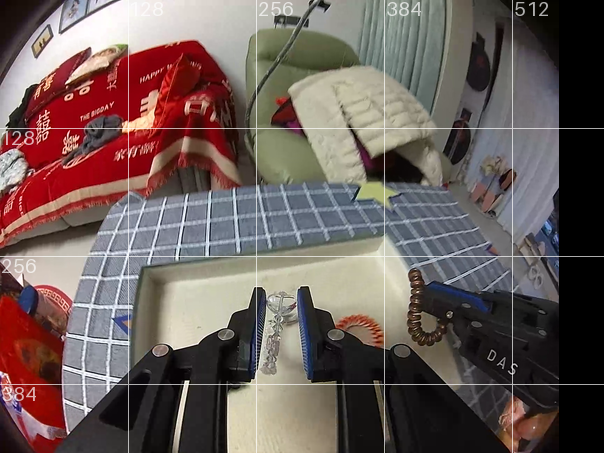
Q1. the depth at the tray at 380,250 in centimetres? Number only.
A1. 26.4

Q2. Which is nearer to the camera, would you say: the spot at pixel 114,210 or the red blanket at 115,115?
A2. spot at pixel 114,210

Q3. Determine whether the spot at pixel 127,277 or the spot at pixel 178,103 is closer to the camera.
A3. spot at pixel 127,277

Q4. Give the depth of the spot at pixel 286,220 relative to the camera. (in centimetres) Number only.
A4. 30.5

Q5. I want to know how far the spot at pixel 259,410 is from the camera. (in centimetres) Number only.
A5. 13.8

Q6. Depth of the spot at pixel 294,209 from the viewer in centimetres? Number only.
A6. 32.2

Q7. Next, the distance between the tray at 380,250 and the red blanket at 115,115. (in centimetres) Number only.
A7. 146.9

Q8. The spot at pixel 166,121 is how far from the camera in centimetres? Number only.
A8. 61.8

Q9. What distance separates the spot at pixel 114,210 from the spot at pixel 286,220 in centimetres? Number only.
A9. 30.3

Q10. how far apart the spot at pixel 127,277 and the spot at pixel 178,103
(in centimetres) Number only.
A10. 72.2

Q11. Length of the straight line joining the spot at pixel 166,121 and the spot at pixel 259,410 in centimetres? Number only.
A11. 84.7

